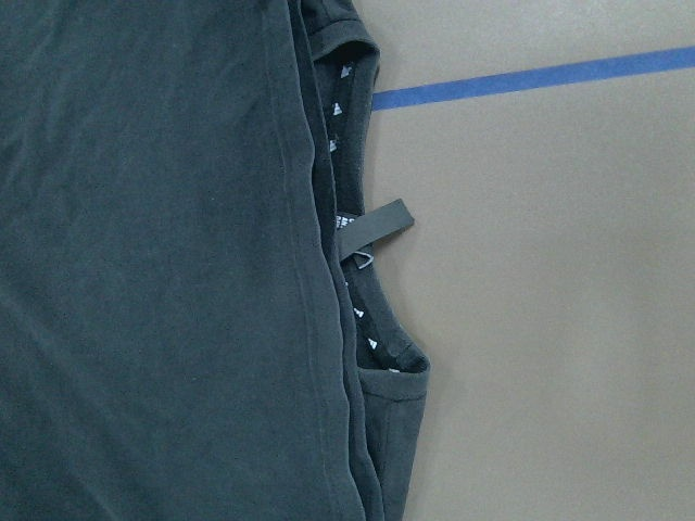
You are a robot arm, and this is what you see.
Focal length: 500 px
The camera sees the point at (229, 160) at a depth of 30 centimetres.
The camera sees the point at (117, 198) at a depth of 32 centimetres.
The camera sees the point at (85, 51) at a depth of 33 centimetres.
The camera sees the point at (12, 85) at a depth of 34 centimetres.
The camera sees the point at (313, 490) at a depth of 28 centimetres.
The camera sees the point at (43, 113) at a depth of 34 centimetres.
